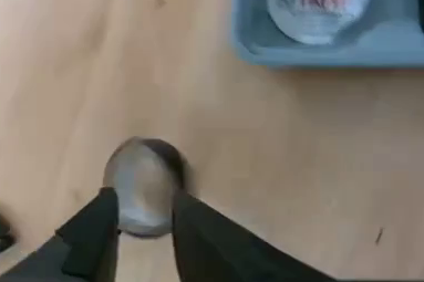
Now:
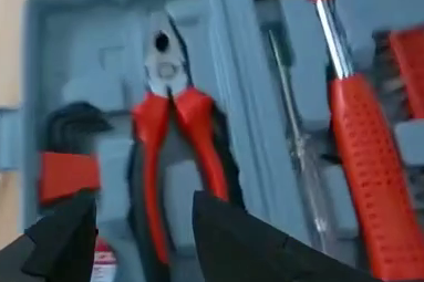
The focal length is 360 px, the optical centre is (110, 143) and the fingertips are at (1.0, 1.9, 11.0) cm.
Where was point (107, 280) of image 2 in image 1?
[352, 12]
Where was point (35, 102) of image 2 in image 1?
out of view
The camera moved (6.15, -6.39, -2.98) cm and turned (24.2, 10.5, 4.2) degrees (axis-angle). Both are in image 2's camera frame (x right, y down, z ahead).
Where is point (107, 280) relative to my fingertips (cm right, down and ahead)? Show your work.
Same point in image 1: (352, 12)
Lens distortion: small
Without the rotation = (352, 12) rotated by (-24.2, -10.5, -4.2) degrees = (251, 162)
Parallax in x = 251 - 107 = 144 px
Pixels from centre = 251 - 110 = 141 px
Depth = (focal length * move right - pixels from centre * move ahead) / parallax = (360 * 6.15 - 141 * (-2.98)) / 144 = (2214 - (-420.18)) / 144 = 2634.18 / 144 = 18.3 cm
Right of the camera = (x - centre x) * depth / focal length = (107 - 110) * 18.3 / 360 = -0.2 cm
Down from the camera = (y - centre y) * depth / focal length = (280 - 143) * 18.3 / 360 = 7.0 cm
Offset = (right, down, depth) - fingertips = (-0.2, 7.0, 18.3) - (1.0, 1.9, 11.0) = (-1.2, 5.1, 7.3) cm
Would closing now pinch that exact spot? no
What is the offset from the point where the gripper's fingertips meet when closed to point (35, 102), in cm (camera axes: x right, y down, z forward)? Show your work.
Same point in image 1: out of view, so can't triangulate
Estimated depth: about 22.1 cm
Right of the camera = (x - centre x) * depth / focal length = (35 - 110) * 22.1 / 360 = -4.6 cm
Down from the camera = (y - centre y) * depth / focal length = (102 - 143) * 22.1 / 360 = -2.5 cm
Offset = (right, down, depth) - fingertips = (-4.6, -2.5, 22.1) - (1.0, 1.9, 11.0) = (-5.6, -4.4, 11.1) cm
Would closing now pinch that exact spot? no
